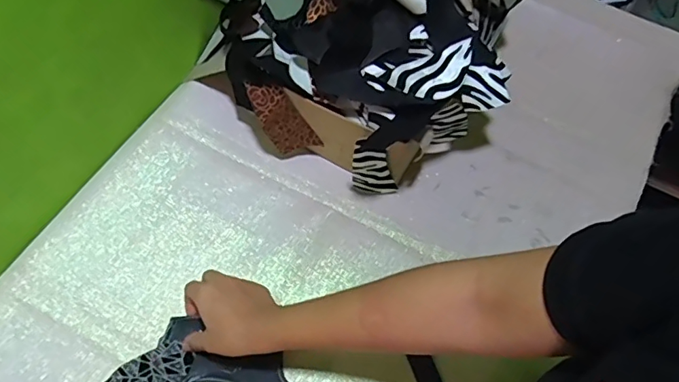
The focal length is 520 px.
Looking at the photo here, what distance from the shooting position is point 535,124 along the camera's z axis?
2.312ft

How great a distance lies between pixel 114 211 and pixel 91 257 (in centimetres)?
5.9

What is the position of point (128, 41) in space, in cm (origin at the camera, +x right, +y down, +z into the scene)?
(-24.2, -17.2, 61.6)

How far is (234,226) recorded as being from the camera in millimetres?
624

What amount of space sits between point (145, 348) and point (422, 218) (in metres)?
0.343

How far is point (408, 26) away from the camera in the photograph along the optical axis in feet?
1.836

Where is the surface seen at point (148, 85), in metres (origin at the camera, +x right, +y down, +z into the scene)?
(-0.242, -0.133, 0.675)

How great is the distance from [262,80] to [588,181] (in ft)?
1.404

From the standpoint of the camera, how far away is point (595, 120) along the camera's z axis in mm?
708

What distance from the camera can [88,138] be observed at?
2.002ft

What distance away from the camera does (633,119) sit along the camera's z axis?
0.708 metres

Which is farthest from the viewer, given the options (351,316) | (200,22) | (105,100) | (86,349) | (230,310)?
(200,22)

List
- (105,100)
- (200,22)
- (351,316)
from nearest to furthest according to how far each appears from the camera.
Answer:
(351,316) → (105,100) → (200,22)

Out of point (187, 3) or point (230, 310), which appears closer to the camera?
point (230, 310)

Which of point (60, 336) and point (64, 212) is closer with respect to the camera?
point (60, 336)

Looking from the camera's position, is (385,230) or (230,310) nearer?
(230,310)

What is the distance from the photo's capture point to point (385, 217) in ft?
2.072

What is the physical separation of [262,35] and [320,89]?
3.72 inches

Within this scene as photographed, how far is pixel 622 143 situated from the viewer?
2.255 ft

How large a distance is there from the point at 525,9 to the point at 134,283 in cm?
65.3

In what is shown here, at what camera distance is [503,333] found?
0.340 m

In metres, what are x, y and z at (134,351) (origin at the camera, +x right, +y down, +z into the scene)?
(-0.216, 0.170, 0.552)

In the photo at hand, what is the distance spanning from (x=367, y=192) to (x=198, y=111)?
0.248 metres
